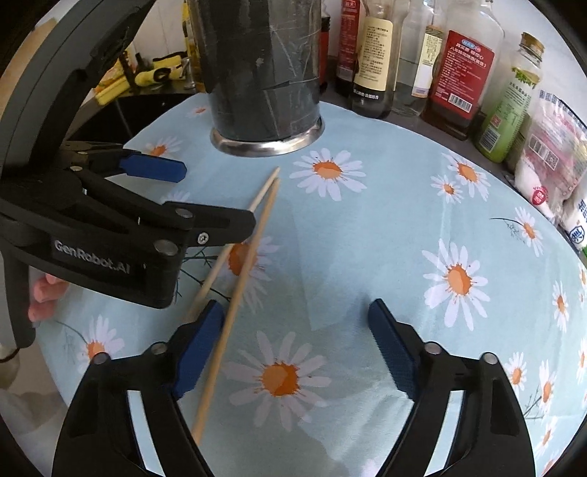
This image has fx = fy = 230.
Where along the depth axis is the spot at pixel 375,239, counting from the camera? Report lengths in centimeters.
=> That's 14.3cm.
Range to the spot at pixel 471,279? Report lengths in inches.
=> Roughly 5.0in.
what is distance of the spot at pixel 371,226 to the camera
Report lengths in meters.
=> Estimated at 0.149m.
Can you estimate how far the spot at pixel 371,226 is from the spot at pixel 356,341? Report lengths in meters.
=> My estimate is 0.077m.
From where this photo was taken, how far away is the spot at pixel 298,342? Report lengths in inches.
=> It's 4.4in away.
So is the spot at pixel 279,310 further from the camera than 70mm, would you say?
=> yes
